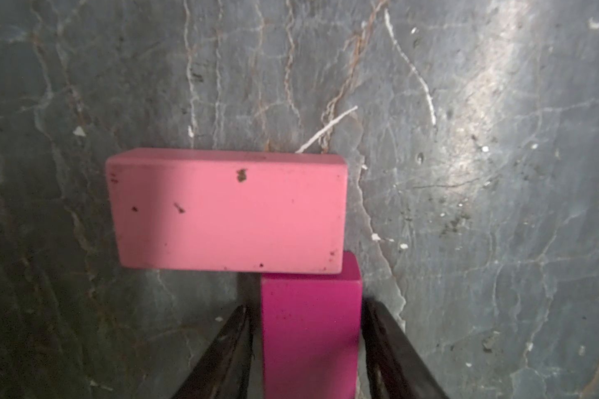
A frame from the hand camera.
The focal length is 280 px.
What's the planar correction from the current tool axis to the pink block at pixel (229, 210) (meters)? 0.020 left, 0.047 up
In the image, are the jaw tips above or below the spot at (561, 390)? above
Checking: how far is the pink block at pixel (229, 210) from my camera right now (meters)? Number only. 0.071
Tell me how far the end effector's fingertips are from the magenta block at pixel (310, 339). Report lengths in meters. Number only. 0.017
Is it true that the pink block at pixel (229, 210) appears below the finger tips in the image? no
